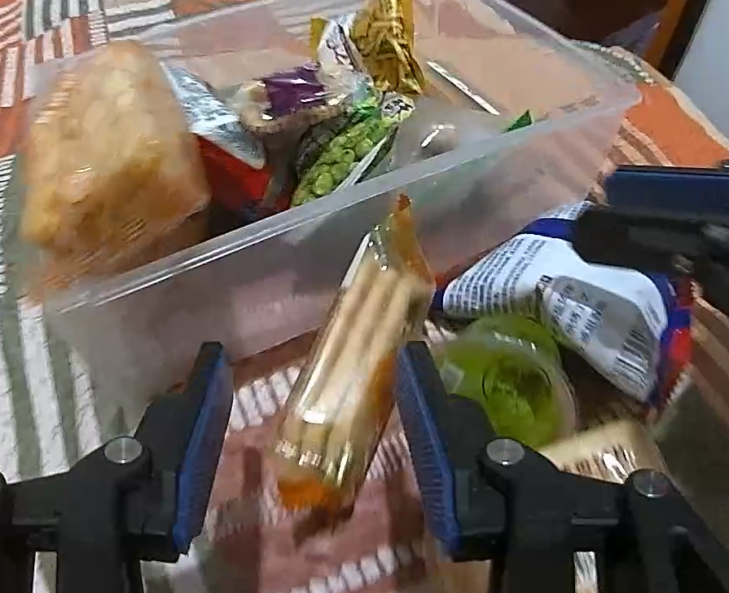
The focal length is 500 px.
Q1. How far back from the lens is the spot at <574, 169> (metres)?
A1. About 0.216 m

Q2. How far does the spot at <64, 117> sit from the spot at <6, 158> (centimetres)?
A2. About 20.1 cm

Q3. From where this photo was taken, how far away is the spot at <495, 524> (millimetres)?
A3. About 67 mm

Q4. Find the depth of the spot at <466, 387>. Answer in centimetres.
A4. About 15.1 cm

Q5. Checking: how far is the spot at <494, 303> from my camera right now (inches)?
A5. About 6.9 in

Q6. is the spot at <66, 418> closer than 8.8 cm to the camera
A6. No

